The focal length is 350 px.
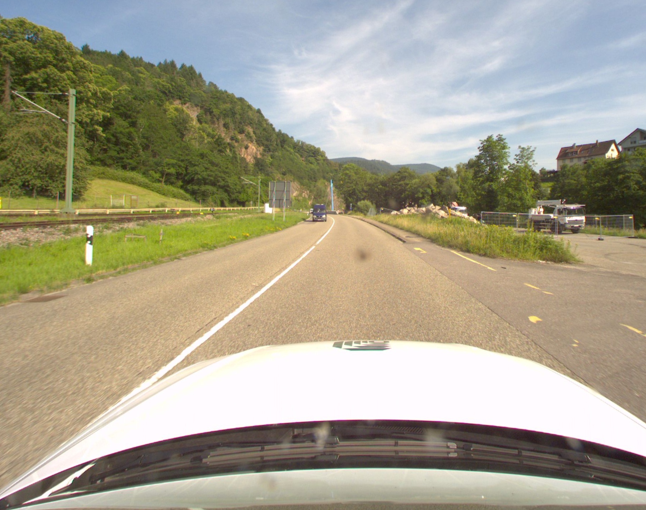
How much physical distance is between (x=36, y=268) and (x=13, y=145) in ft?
151

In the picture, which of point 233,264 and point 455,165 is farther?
point 455,165

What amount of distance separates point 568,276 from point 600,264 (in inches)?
160

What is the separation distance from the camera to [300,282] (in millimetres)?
7733

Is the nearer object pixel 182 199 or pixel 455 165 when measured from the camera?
pixel 455 165

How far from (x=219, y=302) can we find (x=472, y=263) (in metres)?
7.36

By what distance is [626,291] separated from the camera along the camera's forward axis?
6824 mm

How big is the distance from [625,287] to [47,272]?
12949mm

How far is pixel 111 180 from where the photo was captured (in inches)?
2919

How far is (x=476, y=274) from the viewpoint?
821 cm

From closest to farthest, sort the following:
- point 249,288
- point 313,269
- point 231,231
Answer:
point 249,288 < point 313,269 < point 231,231

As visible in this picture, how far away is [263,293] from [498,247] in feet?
30.6

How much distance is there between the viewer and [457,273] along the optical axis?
319 inches

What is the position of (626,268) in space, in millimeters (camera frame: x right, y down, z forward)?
(9704, 470, 10276)

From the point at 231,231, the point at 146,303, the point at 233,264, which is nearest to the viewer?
the point at 146,303

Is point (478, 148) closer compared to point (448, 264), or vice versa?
point (448, 264)

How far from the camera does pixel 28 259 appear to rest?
10739 millimetres

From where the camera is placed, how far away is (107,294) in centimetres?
739

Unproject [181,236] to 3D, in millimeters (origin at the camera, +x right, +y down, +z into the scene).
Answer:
(-6946, -1017, 17964)

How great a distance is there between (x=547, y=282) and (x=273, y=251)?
384 inches

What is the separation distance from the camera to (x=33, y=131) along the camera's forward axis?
140ft

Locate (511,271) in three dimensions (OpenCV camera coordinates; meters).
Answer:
(5.14, 0.44, 9.08)

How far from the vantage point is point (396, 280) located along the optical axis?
7.65 metres
